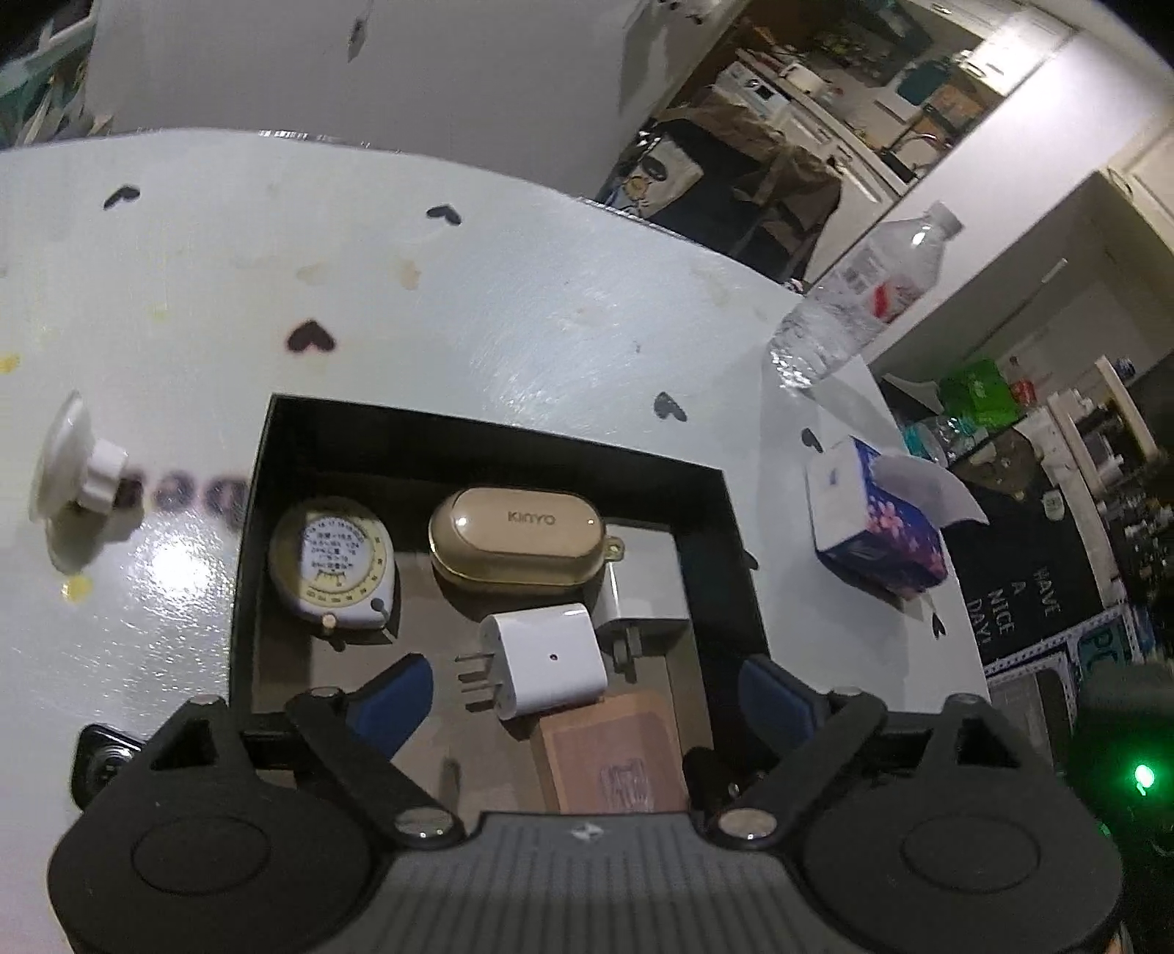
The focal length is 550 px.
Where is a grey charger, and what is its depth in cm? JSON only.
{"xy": [646, 579], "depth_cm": 24.9}
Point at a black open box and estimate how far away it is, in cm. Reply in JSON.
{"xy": [483, 434], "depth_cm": 20.0}
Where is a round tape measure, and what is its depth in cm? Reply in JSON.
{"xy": [334, 573], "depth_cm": 19.2}
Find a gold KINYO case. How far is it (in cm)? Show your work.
Location: (513, 543)
Endpoints: (518, 597), (529, 490)
Apparent size = √((529 − 518)² + (597 − 490)²) = 108 px
Actual size ≈ 4.4 cm
Distance from the camera = focal length × actual size / apparent size = 550 × 4.4 / 108 = 22.4 cm
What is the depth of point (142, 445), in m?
0.185
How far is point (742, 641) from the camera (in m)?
0.225
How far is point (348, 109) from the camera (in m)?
0.687
